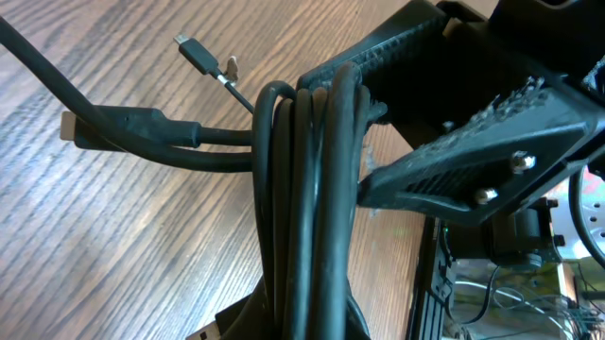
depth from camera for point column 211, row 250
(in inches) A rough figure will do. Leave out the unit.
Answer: 10
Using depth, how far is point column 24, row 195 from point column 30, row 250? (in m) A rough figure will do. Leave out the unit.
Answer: 0.03
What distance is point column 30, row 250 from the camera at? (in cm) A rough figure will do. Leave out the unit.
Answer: 18
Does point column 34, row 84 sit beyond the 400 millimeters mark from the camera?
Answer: Nope
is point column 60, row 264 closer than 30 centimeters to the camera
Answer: Yep
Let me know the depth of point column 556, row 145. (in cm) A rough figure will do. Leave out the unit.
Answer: 10
